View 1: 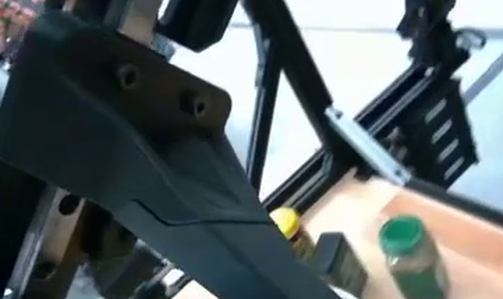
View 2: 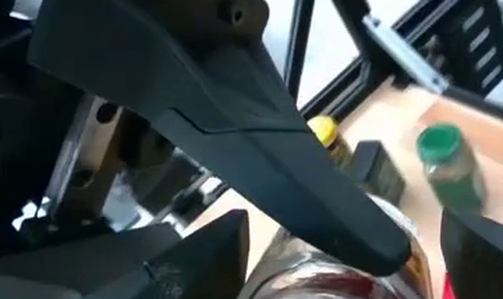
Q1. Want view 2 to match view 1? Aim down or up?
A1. up

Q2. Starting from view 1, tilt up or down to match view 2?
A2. down

